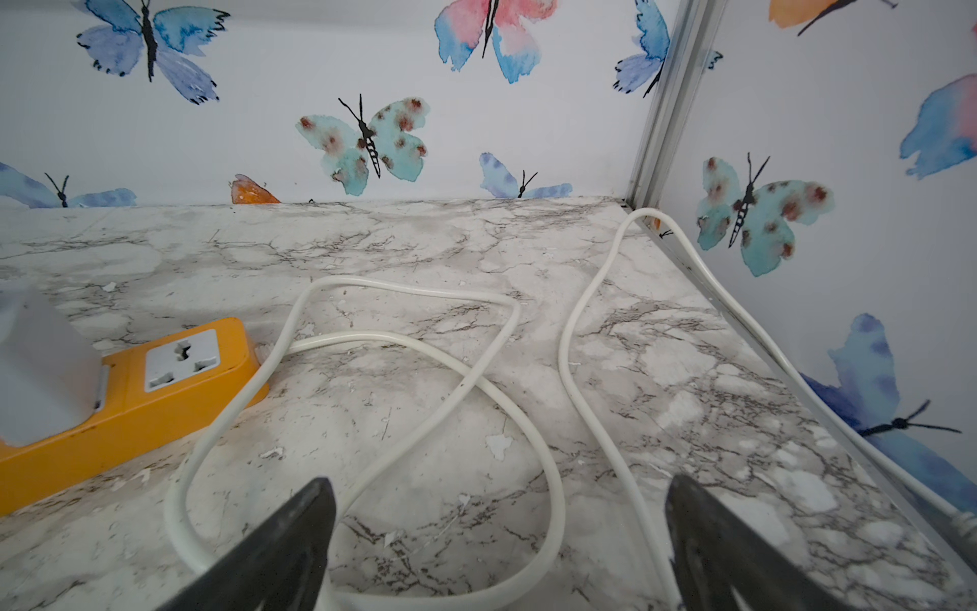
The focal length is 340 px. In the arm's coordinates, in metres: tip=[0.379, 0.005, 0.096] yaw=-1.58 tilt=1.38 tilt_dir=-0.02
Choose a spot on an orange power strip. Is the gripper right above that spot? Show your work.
Orange power strip: pixel (140, 421)
Going straight down, the gripper lands at: (479, 598)
Offset right in the picture ≈ -0.182 m
Offset up in the picture ≈ 0.060 m
Picture right, in the arm's axes = (cos(yaw), sin(yaw)) = (cos(-1.58), sin(-1.58)) = (-0.009, -1.000)
Picture up, in the arm's axes = (-sin(yaw), cos(yaw)) = (1.000, -0.009)
Move = offset right × picture right + offset up × picture up = -0.182 × (-0.009, -1.000) + 0.060 × (1.000, -0.009) = (0.062, 0.181) m
Target = tip + move = (0.379, 0.005) + (0.062, 0.181) = (0.441, 0.186) m
Length of the move = √(0.062² + 0.181²) = 0.191 m
Lined up (within 0.02 m)? 0.191 ≥ 0.02, so no
